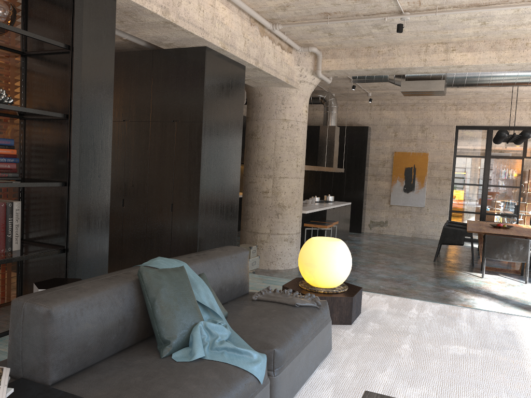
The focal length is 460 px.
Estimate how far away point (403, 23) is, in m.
5.535
